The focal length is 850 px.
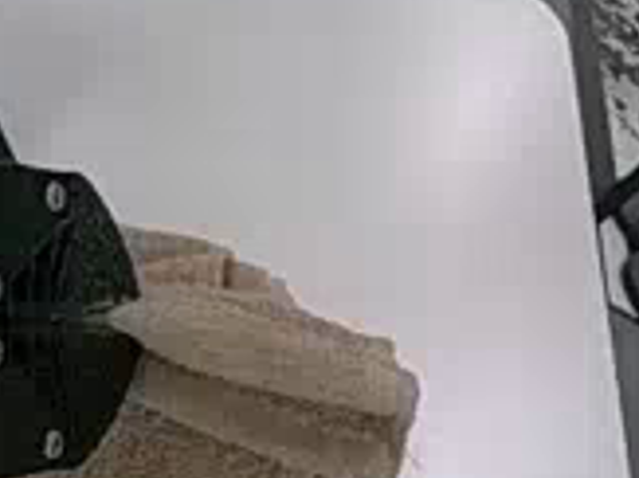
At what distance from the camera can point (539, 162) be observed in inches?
22.56

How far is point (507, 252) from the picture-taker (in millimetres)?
492

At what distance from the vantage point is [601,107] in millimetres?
2805

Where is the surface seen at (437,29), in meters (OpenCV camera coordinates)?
(0.086, -0.149, 0.615)

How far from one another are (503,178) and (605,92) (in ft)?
8.391

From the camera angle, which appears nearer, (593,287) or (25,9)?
(25,9)

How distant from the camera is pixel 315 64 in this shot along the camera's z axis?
1.663ft

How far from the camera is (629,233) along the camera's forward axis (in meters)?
2.327

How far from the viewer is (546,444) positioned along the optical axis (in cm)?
40.7

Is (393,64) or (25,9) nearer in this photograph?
(25,9)

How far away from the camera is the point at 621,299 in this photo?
2118mm

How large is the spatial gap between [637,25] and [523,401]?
11.381ft

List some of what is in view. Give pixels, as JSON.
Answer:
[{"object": "towel", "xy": [268, 366]}]

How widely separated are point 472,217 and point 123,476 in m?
0.283

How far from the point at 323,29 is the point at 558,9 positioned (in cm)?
280.4

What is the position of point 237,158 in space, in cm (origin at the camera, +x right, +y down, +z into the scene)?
(-3.8, -3.8, 42.6)

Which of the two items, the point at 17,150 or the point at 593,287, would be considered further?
the point at 593,287

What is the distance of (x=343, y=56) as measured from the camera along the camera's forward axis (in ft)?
1.738
